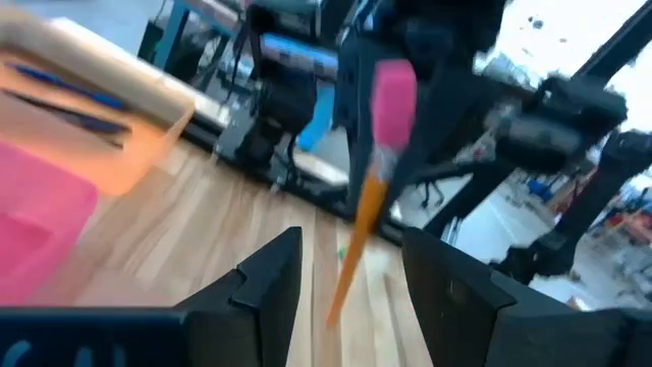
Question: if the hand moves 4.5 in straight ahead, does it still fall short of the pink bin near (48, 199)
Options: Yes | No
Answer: Yes

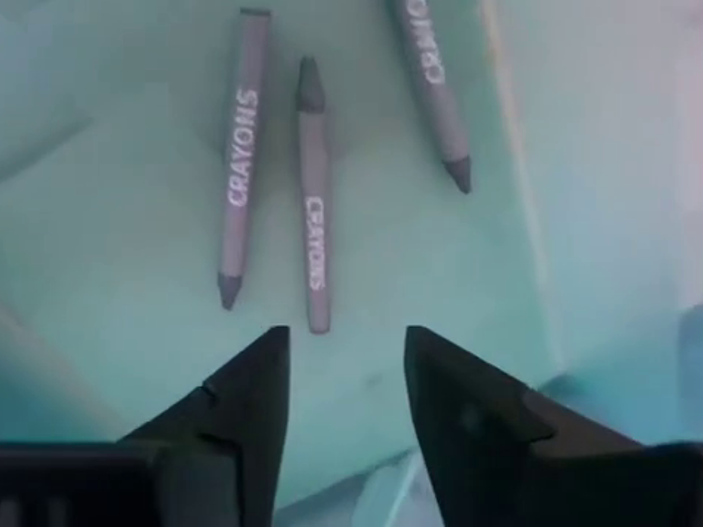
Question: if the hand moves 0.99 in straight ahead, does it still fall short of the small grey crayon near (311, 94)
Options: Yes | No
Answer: Yes

